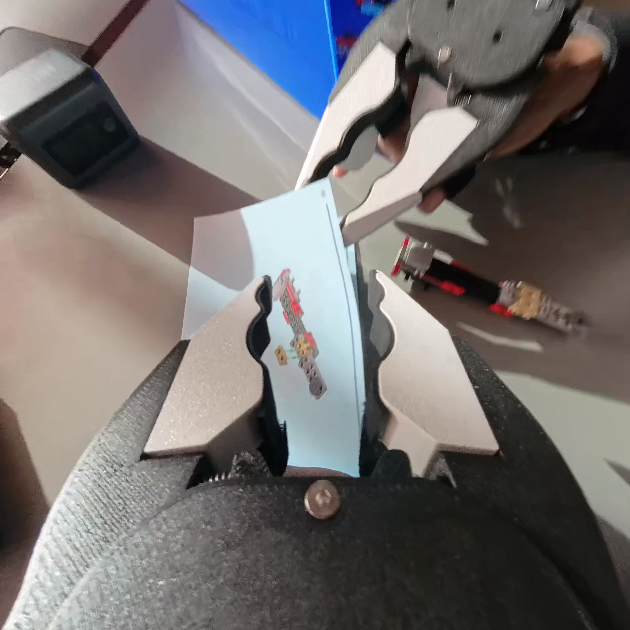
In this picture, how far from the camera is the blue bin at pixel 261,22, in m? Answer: 0.230 m.
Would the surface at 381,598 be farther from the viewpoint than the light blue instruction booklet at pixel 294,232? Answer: no
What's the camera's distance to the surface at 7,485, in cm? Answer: Somewhere near 17.5 cm.
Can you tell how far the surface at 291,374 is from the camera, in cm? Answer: Roughly 19.5 cm from the viewpoint.
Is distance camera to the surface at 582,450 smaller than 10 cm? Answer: no
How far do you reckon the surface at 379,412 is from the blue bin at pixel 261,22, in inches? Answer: Best guess: 12.5 in.
